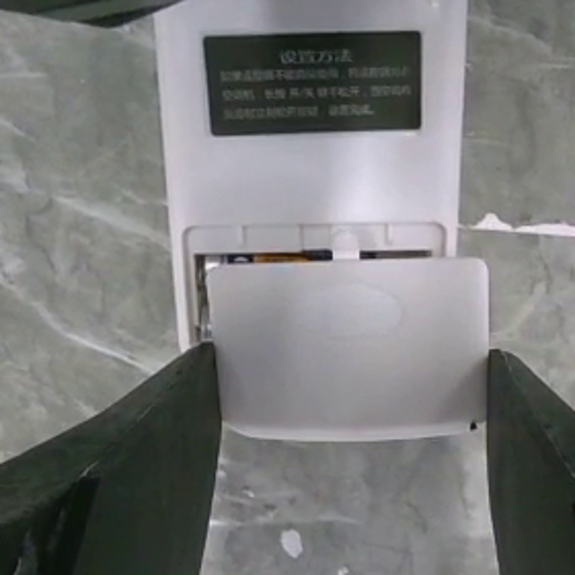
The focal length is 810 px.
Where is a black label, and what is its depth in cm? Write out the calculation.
Position in the image: (327, 81)
Edge pixels: (207, 87), (419, 79)
Size in pixels = sqrt((419 - 207)**2 + (87 - 79)**2) = 212 px
Physical size ~ 3.6 cm
Distance from the camera = focal length * physical size / size in pixels = 810 * 3.6 / 212 = 13.8 cm
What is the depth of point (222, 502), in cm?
19.2
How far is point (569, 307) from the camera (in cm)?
17.8
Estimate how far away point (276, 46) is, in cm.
13.5
